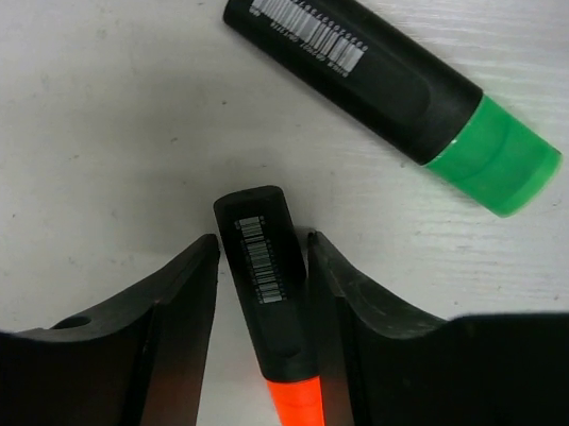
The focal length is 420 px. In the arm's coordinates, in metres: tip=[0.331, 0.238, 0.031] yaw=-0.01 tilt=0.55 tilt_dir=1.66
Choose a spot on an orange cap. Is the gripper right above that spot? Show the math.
Orange cap: at (298, 402)
Going straight down, the gripper lands at: (262, 242)
Error right in the image ≈ 0.014 m
Error up in the image ≈ -0.053 m
Image right, in the arm's axes = (cos(yaw), sin(yaw)) = (cos(-0.01), sin(-0.01)) = (1.000, -0.010)
Image up, in the arm's axes = (-sin(yaw), cos(yaw)) = (0.010, 1.000)
Move = error right × image right + error up × image up = 0.014 × (1.000, -0.010) + (-0.053) × (0.010, 1.000) = (0.013, -0.053) m
Target = tip + move = (0.331, 0.238) + (0.013, -0.053) = (0.344, 0.185) m
Distance to move = √(0.013² + (-0.053)²) = 0.055 m
Lined up (within 0.02 m)? 0.055 ≥ 0.02, so no
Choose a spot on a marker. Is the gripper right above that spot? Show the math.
Marker: at (356, 60)
Going straight down, the gripper lands at: (262, 242)
Error right in the image ≈ 0.029 m
Error up in the image ≈ 0.062 m
Image right, in the arm's axes = (cos(yaw), sin(yaw)) = (cos(-0.01), sin(-0.01)) = (1.000, -0.010)
Image up, in the arm's axes = (-sin(yaw), cos(yaw)) = (0.010, 1.000)
Move = error right × image right + error up × image up = 0.029 × (1.000, -0.010) + 0.062 × (0.010, 1.000) = (0.030, 0.062) m
Target = tip + move = (0.331, 0.238) + (0.030, 0.062) = (0.361, 0.300) m
Distance to move = √(0.030² + 0.062²) = 0.069 m
Lined up (within 0.02 m)? 0.069 ≥ 0.02, so no
